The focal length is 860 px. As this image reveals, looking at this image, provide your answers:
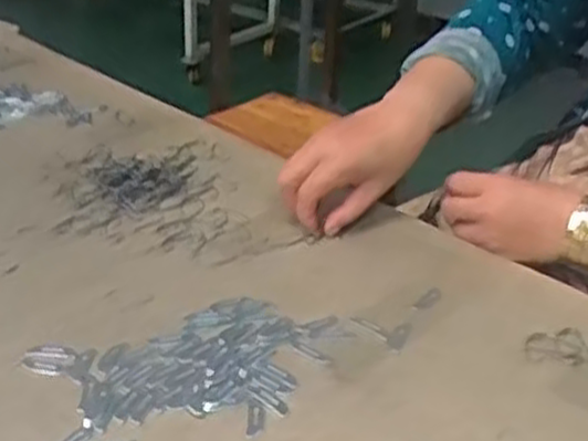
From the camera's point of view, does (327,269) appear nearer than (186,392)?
No

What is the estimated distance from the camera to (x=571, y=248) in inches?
27.39

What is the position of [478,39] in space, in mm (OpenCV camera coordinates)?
(167, -165, 803)

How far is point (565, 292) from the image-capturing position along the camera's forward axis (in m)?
0.685

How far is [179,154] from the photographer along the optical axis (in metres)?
0.847

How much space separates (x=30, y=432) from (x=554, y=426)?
33.2cm

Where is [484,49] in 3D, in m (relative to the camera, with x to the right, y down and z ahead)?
(0.173, -0.155, 0.802)

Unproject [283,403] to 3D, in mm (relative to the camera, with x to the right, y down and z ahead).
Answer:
(-7, 120, 553)

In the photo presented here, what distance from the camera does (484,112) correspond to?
0.822m

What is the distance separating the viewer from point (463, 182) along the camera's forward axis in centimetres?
72.8

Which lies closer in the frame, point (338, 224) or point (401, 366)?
point (401, 366)

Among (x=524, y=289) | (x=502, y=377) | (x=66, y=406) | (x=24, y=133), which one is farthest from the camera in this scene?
(x=24, y=133)

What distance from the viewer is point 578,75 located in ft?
2.631

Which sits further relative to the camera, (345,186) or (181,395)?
(345,186)

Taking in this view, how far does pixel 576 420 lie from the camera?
0.558 meters

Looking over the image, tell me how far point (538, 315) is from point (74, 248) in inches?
14.50

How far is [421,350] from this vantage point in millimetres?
613

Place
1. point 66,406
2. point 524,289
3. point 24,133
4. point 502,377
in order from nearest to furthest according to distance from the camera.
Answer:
point 66,406
point 502,377
point 524,289
point 24,133

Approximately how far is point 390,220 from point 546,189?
13.2 centimetres

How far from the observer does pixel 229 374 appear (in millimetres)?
571

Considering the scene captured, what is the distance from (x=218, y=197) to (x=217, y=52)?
0.970m

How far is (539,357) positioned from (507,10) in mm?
366

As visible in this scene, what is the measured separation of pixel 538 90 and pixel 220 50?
956 mm
